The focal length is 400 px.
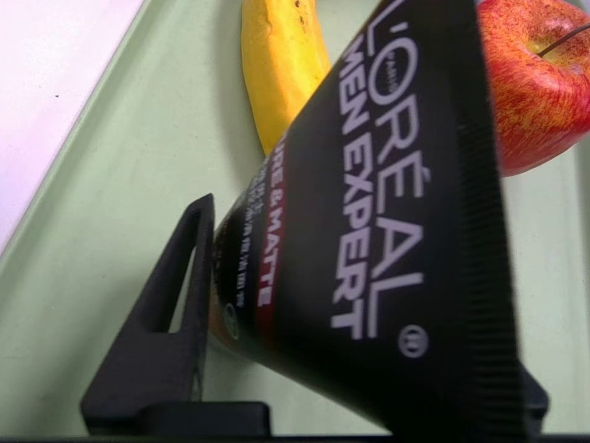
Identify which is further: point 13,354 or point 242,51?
point 242,51

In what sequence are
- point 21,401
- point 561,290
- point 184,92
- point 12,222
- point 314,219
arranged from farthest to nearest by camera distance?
1. point 561,290
2. point 184,92
3. point 12,222
4. point 21,401
5. point 314,219

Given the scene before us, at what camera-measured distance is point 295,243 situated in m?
0.070

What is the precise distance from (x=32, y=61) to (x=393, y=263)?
202 millimetres

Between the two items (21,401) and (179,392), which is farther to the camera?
(21,401)

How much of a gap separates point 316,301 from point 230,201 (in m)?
0.120

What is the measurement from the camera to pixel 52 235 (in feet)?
0.488

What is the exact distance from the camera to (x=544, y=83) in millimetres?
160

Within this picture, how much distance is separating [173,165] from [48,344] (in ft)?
0.290

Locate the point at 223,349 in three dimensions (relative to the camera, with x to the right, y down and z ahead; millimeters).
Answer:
(-28, 50, 153)

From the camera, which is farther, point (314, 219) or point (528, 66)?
point (528, 66)

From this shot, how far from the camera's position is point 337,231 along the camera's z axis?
0.062 meters

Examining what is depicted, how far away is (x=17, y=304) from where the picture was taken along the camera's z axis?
13.6cm

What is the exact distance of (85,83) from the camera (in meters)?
0.180

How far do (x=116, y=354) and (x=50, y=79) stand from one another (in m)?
0.164

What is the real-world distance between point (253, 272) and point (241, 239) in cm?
1.1

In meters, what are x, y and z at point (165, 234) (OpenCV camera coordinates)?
(-0.055, 0.005, 0.163)

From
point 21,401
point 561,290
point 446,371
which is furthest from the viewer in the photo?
point 561,290

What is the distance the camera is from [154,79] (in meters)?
0.189

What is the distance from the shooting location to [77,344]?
0.454 ft

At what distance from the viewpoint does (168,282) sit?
0.274ft

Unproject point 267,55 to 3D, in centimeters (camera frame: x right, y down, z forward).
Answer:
(-1.2, -7.1, 17.0)

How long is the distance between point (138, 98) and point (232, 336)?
0.448 ft
